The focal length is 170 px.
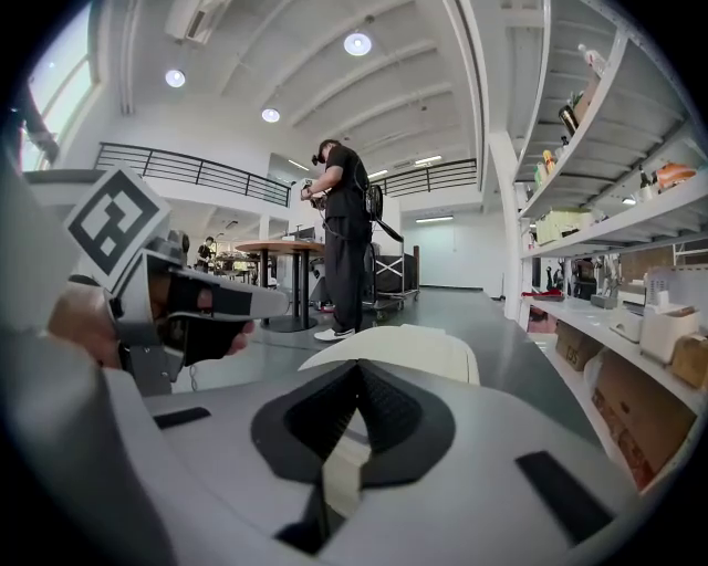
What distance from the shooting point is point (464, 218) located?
3.878m

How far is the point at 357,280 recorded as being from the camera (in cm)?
116.7

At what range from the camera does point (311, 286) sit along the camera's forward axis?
214.8 centimetres

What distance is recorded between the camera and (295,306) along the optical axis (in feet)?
5.766

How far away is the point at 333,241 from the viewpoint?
113.6 centimetres

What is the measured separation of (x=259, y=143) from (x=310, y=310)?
20.112 feet

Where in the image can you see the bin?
[409, 345]

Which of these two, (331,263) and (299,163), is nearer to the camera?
(331,263)

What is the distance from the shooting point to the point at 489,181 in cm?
219.7

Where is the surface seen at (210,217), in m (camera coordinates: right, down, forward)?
(-5.062, -2.190, 4.566)

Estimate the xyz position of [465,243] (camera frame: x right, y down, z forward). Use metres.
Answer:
(2.894, -0.953, 3.913)

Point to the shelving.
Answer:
(620, 243)

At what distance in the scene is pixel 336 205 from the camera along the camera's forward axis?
3.610 feet

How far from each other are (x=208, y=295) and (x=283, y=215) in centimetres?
612.8

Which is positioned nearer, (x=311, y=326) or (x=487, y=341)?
(x=487, y=341)

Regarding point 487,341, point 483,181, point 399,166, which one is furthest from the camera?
point 399,166

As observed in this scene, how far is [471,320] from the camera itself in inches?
59.98

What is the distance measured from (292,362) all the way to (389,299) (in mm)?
1465

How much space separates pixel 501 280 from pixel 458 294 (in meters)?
1.544
